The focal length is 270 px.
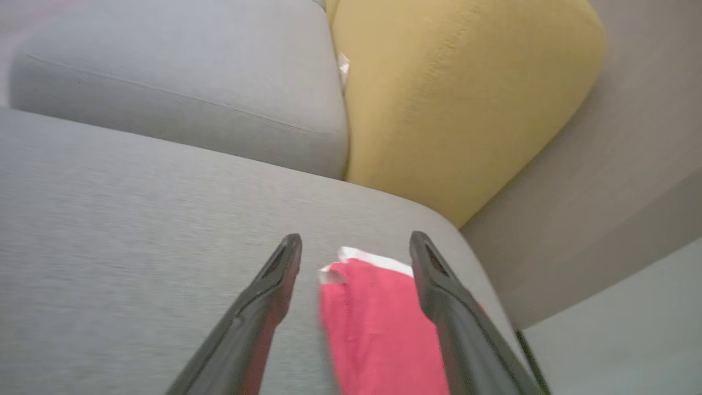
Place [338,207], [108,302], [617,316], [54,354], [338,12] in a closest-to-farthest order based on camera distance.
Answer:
[54,354] → [108,302] → [338,207] → [617,316] → [338,12]

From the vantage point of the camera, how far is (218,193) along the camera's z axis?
270 mm

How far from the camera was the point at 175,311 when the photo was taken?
0.180m

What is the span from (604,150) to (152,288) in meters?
0.609

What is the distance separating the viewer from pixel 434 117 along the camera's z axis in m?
0.427

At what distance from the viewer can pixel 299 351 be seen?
0.644 feet

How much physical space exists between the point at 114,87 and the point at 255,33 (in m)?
0.356

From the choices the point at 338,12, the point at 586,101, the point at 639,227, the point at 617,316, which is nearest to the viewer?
the point at 639,227

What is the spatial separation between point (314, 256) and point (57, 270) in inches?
7.14

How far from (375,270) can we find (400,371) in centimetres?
7.2

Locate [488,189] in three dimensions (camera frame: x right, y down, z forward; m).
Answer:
(0.287, -0.063, 0.564)

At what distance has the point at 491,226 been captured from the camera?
0.593 metres

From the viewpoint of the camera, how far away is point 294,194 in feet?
1.033

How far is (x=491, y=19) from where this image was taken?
0.341 meters

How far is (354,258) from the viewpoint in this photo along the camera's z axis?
0.220 meters

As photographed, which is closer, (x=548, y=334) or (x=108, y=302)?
(x=108, y=302)

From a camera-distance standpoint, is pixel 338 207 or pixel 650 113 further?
pixel 650 113

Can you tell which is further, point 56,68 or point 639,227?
point 639,227

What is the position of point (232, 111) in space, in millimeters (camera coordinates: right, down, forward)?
(-199, -182, 449)

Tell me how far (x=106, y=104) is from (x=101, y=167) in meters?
0.247

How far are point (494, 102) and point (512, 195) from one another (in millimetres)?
222

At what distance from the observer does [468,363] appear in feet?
0.200

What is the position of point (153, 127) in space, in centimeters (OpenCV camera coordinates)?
(-31.6, -14.7, 42.3)
